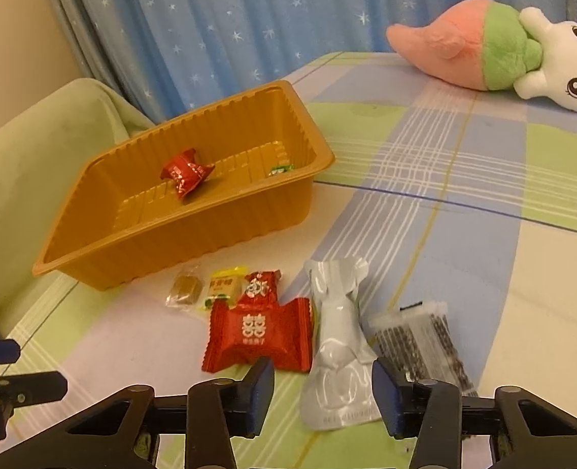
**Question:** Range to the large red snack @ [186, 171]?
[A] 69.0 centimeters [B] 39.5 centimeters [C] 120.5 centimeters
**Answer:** [B] 39.5 centimeters

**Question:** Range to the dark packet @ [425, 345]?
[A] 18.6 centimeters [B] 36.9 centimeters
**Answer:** [A] 18.6 centimeters

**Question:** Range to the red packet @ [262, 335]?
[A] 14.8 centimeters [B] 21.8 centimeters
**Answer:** [B] 21.8 centimeters

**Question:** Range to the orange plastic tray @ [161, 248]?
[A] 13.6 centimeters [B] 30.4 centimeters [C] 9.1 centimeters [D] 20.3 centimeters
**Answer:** [B] 30.4 centimeters

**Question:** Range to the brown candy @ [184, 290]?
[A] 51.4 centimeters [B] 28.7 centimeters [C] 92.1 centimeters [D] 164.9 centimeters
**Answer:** [B] 28.7 centimeters

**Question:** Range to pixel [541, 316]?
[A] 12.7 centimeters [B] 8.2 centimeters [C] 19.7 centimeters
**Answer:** [C] 19.7 centimeters

